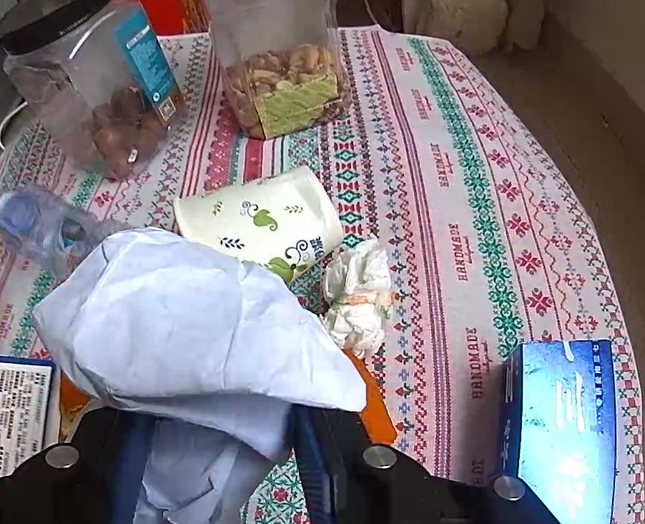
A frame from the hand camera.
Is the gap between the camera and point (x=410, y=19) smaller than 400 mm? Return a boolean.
False
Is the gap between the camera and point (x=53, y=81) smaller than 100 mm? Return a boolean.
False
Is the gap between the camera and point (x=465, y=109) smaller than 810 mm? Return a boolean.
True
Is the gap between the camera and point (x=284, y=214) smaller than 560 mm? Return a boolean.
True
